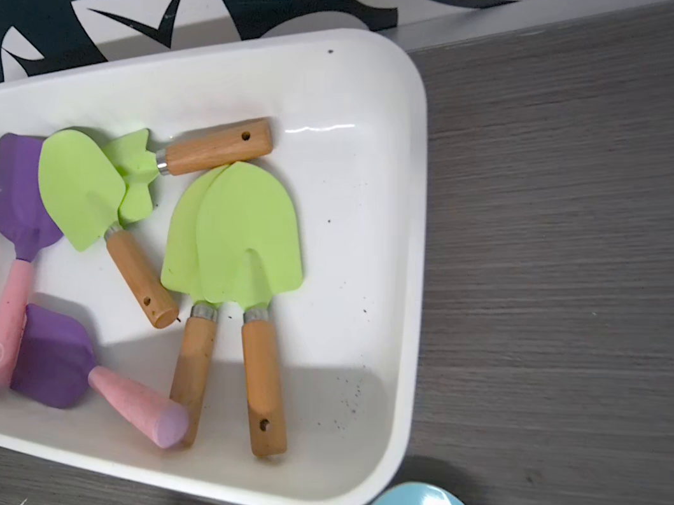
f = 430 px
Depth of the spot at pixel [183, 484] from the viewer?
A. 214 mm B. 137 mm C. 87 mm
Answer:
A.
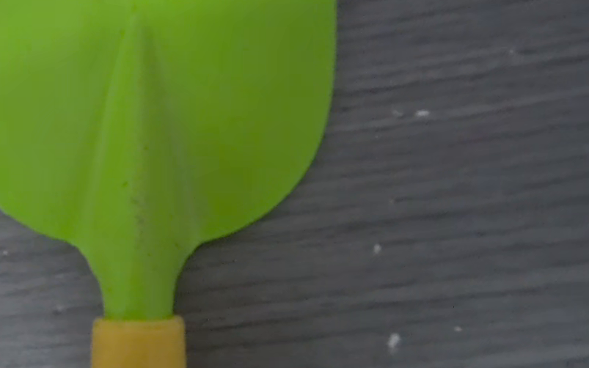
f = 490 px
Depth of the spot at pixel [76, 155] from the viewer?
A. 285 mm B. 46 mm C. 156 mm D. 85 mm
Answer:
D.
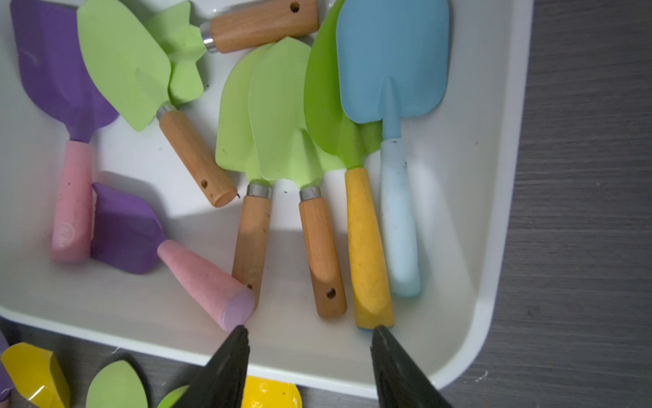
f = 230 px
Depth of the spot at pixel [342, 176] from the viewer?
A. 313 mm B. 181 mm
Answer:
B.
